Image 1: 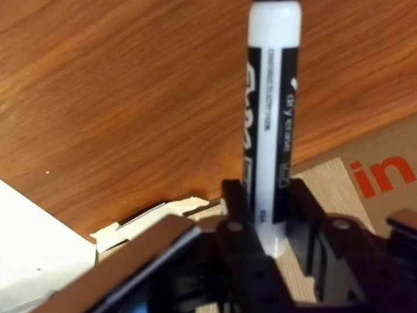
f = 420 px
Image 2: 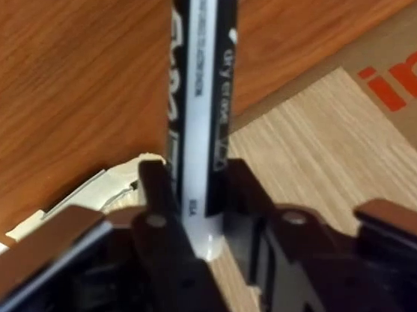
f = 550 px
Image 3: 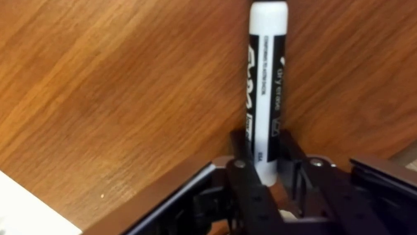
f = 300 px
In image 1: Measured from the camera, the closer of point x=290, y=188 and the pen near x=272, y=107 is the pen near x=272, y=107.
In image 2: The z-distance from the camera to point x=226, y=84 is 0.144 m.
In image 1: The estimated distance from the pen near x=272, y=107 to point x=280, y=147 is 0.014 m.
